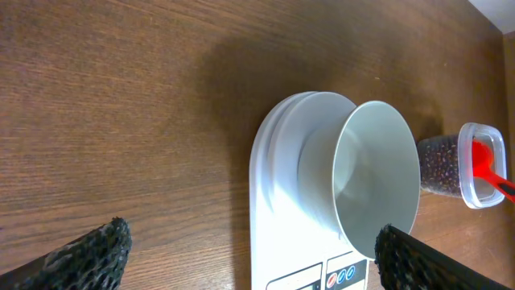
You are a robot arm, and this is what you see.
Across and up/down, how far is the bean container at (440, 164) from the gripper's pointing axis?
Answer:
right 25.6 cm / down 11.2 cm
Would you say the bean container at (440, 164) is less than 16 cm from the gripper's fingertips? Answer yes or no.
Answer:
no
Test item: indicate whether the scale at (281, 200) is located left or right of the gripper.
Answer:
right
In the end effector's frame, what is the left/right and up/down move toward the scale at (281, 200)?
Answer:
right 1.9 cm / down 5.7 cm
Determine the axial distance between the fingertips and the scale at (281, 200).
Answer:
around 9.5 cm
